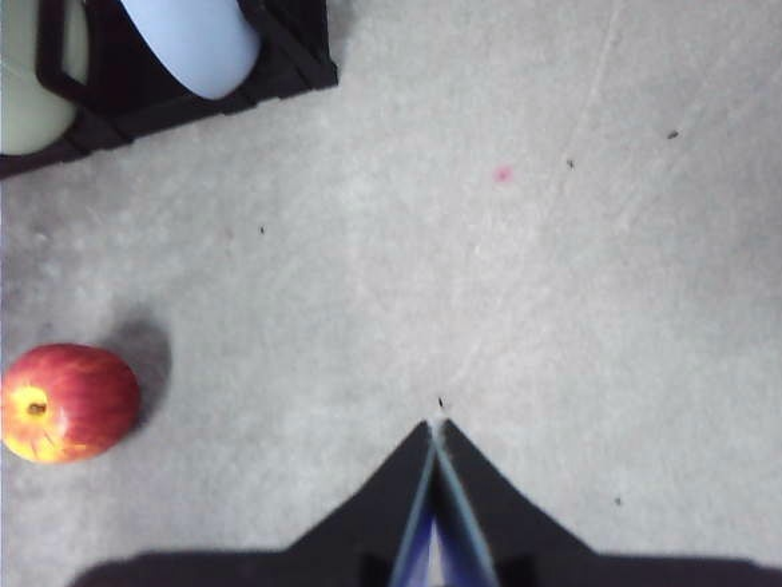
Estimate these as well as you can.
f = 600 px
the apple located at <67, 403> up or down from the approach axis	Down
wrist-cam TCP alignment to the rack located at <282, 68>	Left: 9 cm, up: 8 cm
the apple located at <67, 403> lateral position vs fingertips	Left: 21 cm
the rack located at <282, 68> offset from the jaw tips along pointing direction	29 cm
